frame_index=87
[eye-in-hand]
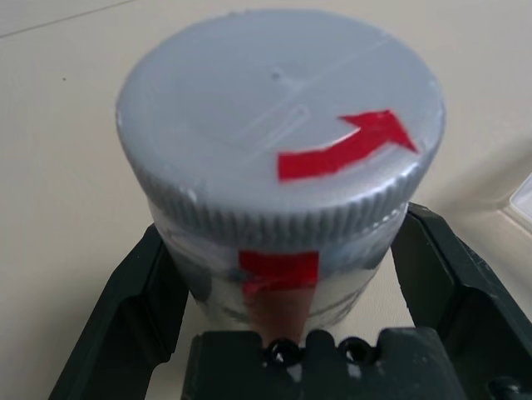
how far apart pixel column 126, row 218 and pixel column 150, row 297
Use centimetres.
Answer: 10.6
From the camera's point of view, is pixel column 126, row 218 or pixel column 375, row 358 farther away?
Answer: pixel column 126, row 218
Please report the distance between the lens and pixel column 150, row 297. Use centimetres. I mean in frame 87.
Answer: 7.9
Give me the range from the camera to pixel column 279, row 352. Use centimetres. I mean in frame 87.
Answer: 6.4
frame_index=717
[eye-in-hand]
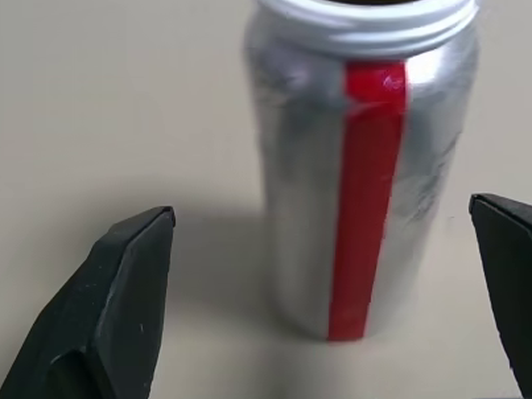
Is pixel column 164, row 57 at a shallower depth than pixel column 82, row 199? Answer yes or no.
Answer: no
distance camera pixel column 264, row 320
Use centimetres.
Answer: 18.5
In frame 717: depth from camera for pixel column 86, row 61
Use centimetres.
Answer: 29.8
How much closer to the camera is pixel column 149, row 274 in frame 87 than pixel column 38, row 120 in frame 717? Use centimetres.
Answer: 18.0
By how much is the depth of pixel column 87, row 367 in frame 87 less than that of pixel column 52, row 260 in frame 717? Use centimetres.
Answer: 14.2
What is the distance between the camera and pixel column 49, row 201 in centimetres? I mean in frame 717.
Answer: 22.6
